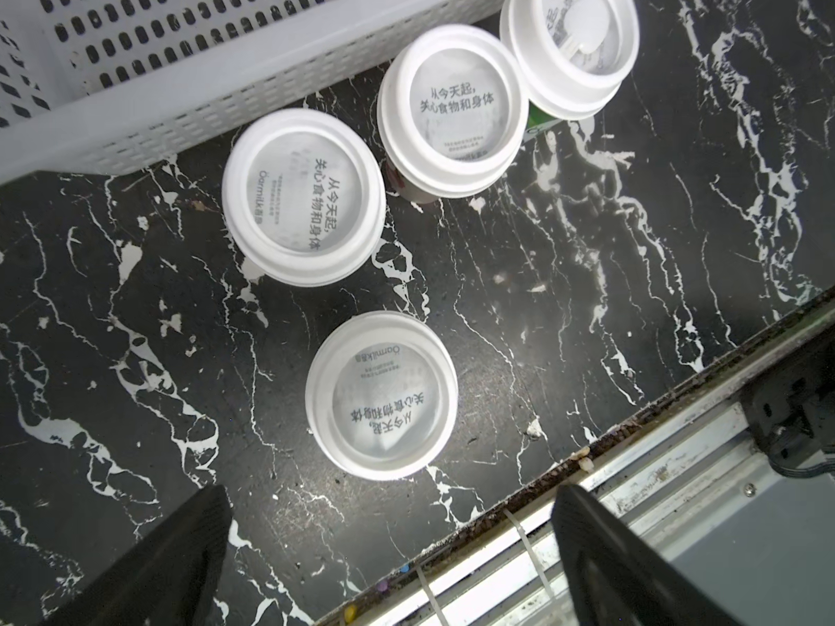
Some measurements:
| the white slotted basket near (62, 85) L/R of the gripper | Left. |
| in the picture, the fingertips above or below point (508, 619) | Above. |
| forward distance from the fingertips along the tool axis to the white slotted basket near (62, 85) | 161 millimetres. |
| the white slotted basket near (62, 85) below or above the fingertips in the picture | Above. |
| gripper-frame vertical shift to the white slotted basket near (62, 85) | Up 102 millimetres. |
